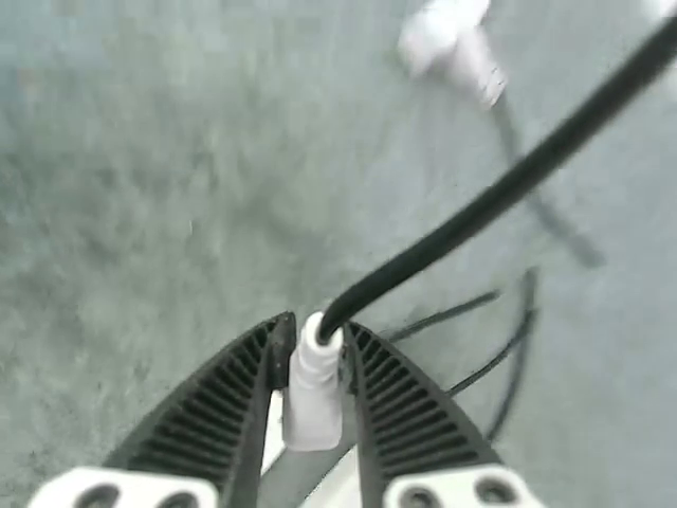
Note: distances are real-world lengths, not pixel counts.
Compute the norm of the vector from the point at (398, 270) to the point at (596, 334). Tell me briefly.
9.9 in

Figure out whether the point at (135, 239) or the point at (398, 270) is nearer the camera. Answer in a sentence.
The point at (398, 270) sits closer.

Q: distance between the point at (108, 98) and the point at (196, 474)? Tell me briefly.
Straight line: 6.7 in.

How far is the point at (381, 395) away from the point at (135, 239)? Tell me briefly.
roughly 5.4 in

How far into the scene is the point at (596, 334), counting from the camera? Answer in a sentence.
The camera is 11.5 in from the point at (596, 334).

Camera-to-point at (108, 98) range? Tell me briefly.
Roughly 7.7 in from the viewpoint.

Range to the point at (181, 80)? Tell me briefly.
8.2 in.

